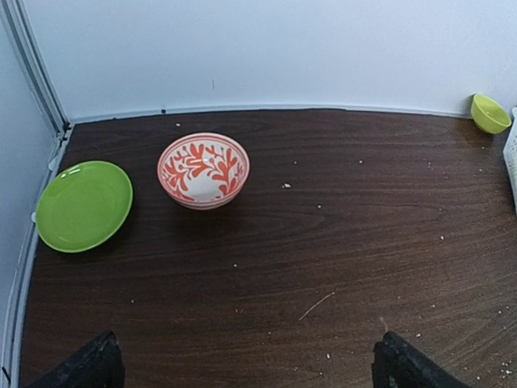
How much further along its pointing direction must the tool tip go to reach the level of the red-patterned bowl near (204, 168)? Use metres. Answer in JSON. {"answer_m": 0.338}
Looking at this photo, what's the depth of the green plate near (85, 205)? Use metres. Answer in JSON. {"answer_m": 0.395}
To get my fingers lined up with the green plate near (85, 205), which way and how far do I move sideways? Use metres. Answer in JSON. Positive means right. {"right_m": -0.231}
The red-patterned bowl near (204, 168) on the left side of the tool? Answer in JSON. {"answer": true}
